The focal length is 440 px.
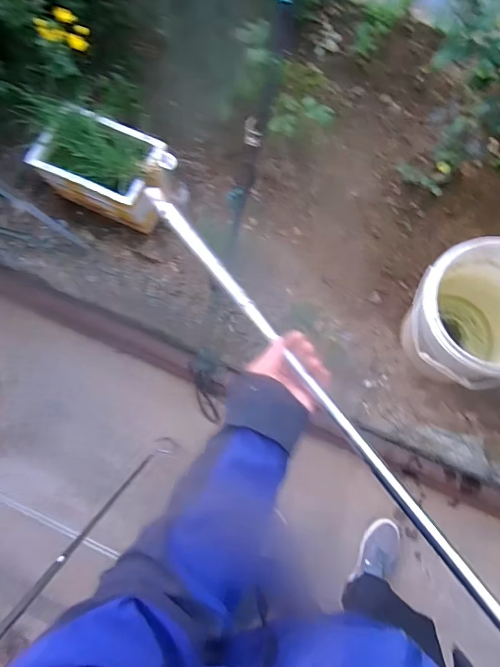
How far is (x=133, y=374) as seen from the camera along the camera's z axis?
4.471 feet

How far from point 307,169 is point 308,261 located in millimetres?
346

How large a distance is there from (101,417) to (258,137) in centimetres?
93.8

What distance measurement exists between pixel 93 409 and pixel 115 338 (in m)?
0.230

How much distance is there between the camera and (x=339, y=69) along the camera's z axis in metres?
1.609

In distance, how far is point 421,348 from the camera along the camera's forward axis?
3.557 ft

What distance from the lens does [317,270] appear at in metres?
1.336

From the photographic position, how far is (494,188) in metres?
1.400

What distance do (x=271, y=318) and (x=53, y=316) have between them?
71.5cm

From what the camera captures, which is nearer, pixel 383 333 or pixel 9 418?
pixel 383 333

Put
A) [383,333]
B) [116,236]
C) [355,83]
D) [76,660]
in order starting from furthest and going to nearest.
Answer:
[355,83] → [116,236] → [383,333] → [76,660]

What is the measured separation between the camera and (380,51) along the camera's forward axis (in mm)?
1538

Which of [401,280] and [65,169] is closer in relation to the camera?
[65,169]

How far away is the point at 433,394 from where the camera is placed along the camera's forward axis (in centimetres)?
123.8

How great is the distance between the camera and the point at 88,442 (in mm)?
1372

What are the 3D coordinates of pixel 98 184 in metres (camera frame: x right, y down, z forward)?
(-0.405, -0.401, 1.198)

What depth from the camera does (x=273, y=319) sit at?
1266 mm

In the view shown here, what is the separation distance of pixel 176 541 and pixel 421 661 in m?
0.205

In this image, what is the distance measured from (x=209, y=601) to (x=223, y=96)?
1430 millimetres

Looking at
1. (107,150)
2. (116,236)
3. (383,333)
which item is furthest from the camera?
(116,236)

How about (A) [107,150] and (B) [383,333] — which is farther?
(B) [383,333]

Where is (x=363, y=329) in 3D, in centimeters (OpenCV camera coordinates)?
(33.8, -1.2, 128.0)

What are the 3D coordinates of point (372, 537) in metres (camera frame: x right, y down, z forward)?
(0.345, 0.572, 1.213)
